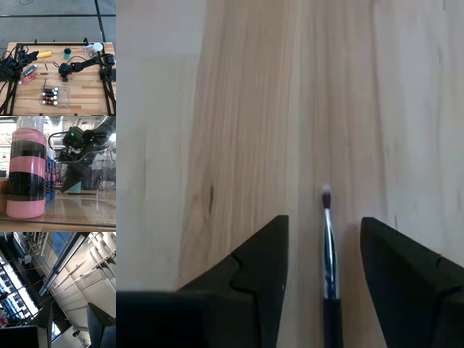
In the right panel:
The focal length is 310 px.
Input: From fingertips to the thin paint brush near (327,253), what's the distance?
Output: 0.5 in away.
